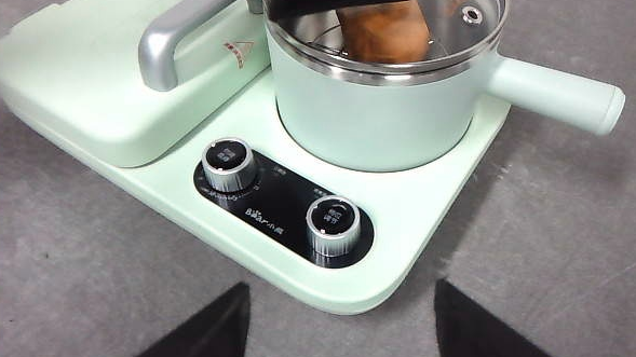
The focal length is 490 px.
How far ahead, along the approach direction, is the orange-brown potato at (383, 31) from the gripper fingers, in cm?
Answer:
22.4
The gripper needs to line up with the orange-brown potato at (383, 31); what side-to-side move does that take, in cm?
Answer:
2.8 to the right
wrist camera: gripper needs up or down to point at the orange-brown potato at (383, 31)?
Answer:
up
